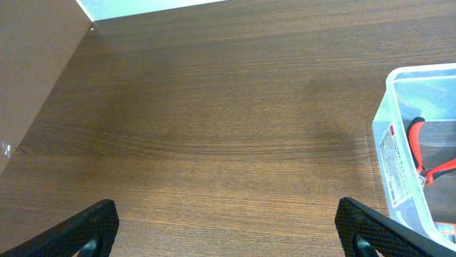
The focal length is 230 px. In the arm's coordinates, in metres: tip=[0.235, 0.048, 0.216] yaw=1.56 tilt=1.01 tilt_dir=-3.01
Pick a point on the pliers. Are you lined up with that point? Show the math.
Pliers: pixel (431, 174)
Spot straight below the gripper: (268, 248)
Gap right in the picture ≈ 0.202 m
Gap up in the picture ≈ 0.077 m
Picture right, in the arm's axes = (cos(yaw), sin(yaw)) = (cos(1.56), sin(1.56)) = (0.011, 1.000)
Picture up, in the arm's axes = (-sin(yaw), cos(yaw)) = (-1.000, 0.011)
Move = gap right · picture right + gap up · picture up = 0.202 · (0.011, 1.000) + 0.077 · (-1.000, 0.011) = (-0.075, 0.203) m
New position = tip + move = (0.235, 0.048) + (-0.075, 0.203) = (0.160, 0.251) m
Length of the move = √((-0.075)² + 0.203²) = 0.216 m
Lined up (within 0.02 m)? 0.216 ≥ 0.02, so no
